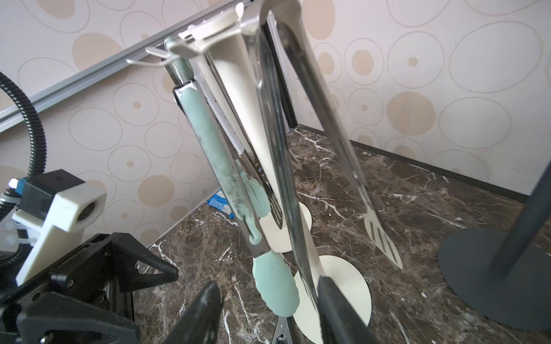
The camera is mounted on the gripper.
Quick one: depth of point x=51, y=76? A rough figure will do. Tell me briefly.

The depth is 17 in.

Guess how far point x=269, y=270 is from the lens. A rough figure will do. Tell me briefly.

Close to 7 in.

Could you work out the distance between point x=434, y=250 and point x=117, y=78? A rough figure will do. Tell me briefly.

About 30 in.

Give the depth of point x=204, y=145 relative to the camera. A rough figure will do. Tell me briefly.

It's about 6 in away.

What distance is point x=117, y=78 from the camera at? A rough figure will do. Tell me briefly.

Its depth is about 20 in.

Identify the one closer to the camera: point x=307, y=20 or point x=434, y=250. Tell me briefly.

Point x=434, y=250 is closer.

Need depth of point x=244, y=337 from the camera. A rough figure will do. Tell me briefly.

Roughly 14 in from the viewpoint.

